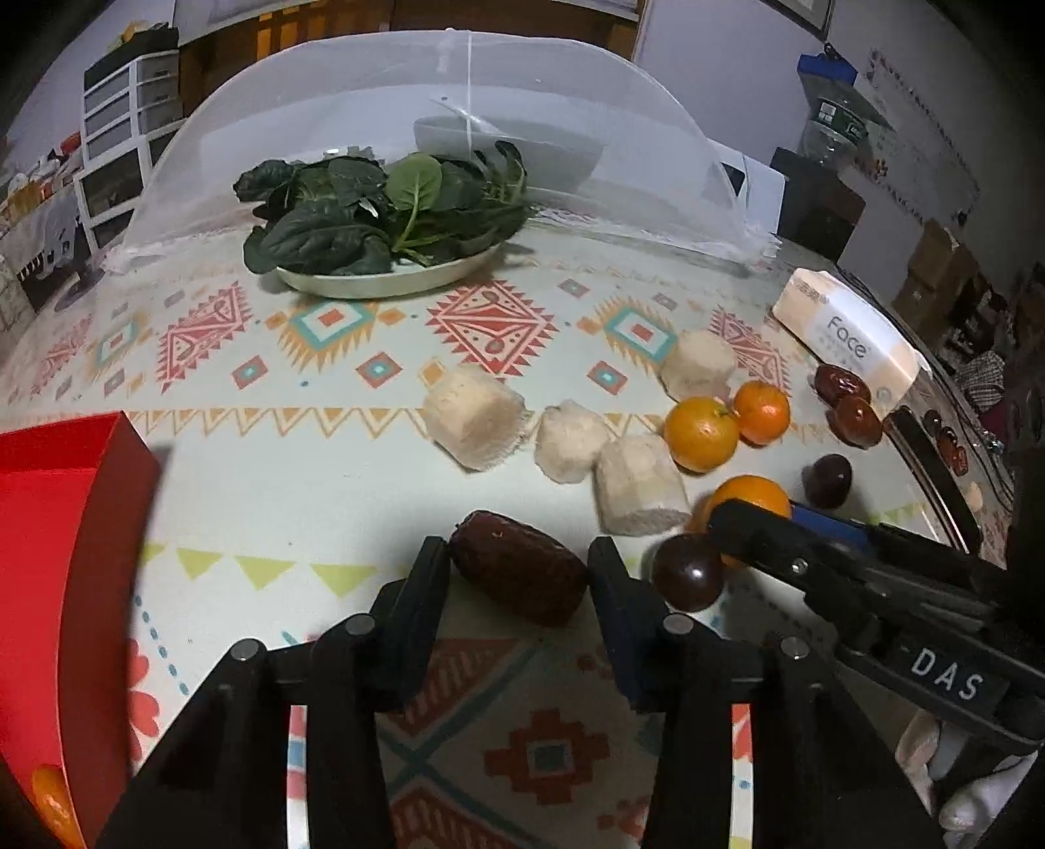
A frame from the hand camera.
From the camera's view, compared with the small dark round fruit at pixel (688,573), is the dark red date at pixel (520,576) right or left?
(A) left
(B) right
(A)
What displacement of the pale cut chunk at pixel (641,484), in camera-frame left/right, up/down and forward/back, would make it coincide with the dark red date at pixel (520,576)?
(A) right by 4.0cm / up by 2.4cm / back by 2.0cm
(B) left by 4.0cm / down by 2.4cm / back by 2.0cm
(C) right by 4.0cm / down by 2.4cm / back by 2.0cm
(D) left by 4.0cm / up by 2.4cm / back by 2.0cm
(B)
